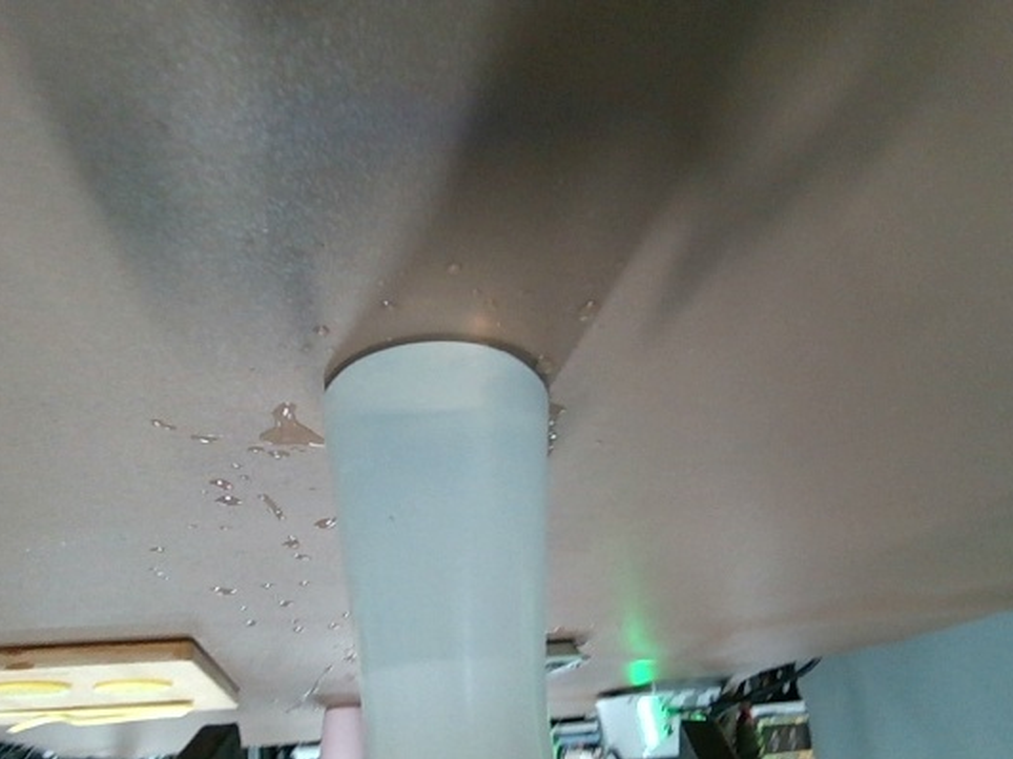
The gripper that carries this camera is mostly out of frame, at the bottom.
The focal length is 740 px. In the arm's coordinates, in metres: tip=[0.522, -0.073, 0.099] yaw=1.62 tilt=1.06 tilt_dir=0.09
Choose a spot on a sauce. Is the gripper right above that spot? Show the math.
Sauce: pixel (441, 573)
Going straight down, the gripper lands at: (442, 328)
Gap right in the image ~ -0.004 m
Gap up in the image ~ -0.012 m
Image right, in the arm's axes = (cos(yaw), sin(yaw)) = (cos(1.62), sin(1.62)) = (-0.049, 0.999)
Image up, in the arm's axes = (-sin(yaw), cos(yaw)) = (-0.999, -0.049)
Move = gap right * image right + gap up * image up = -0.004 * (-0.049, 0.999) + (-0.012) * (-0.999, -0.049) = (0.012, -0.003) m
Target = tip + move = (0.522, -0.073) + (0.012, -0.003) = (0.534, -0.076) m
Length of the move = sqrt(0.012**2 + (-0.003)**2) = 0.012 m
Lined up (within 0.02 m)? 0.012 < 0.02, so yes
